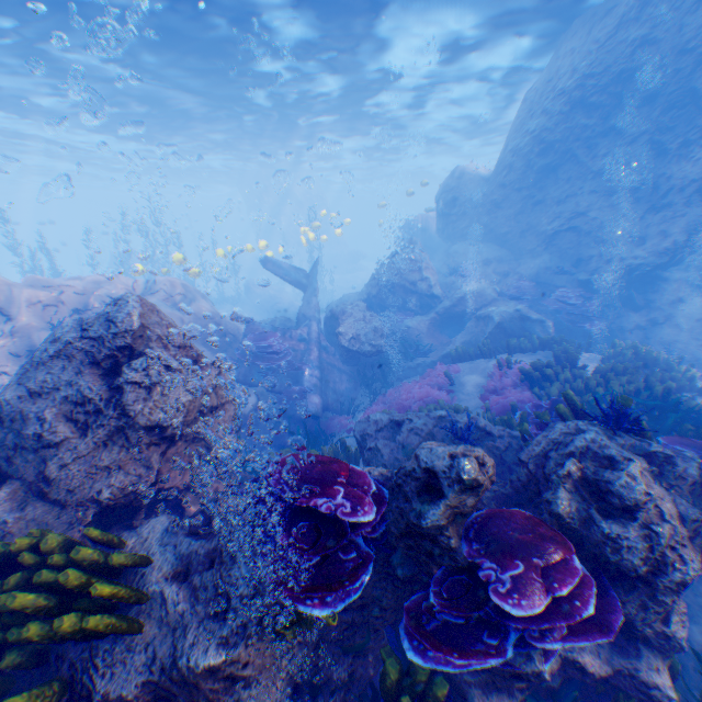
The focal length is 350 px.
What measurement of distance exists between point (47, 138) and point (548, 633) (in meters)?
38.5

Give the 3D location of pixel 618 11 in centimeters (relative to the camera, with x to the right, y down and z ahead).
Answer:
(873, -1109, 1147)

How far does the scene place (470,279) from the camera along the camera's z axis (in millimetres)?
16609

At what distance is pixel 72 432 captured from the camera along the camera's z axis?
12.2 ft

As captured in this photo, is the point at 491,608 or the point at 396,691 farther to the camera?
the point at 396,691

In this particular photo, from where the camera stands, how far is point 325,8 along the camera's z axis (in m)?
12.0

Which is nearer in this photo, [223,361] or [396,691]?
[396,691]

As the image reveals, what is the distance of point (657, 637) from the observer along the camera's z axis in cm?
326

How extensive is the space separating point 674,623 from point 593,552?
0.99 meters

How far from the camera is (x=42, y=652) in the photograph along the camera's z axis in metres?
2.82

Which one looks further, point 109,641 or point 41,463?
point 41,463

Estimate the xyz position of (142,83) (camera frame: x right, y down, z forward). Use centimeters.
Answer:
(-1037, -1326, 1742)

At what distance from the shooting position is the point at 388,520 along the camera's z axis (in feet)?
10.5

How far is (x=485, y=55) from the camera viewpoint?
15539 millimetres

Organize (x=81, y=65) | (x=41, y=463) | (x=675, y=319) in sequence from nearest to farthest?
(x=41, y=463)
(x=675, y=319)
(x=81, y=65)

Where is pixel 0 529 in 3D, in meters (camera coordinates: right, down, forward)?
(-3.37, 1.71, 3.38)

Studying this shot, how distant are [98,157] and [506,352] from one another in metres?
40.2

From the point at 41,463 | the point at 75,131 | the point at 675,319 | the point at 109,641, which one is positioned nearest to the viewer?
the point at 109,641

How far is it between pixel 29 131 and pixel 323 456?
34.6m

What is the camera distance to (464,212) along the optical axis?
18.0m

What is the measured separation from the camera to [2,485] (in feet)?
11.9

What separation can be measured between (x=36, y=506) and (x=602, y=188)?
17884 mm

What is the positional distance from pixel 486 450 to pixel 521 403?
3.07 m
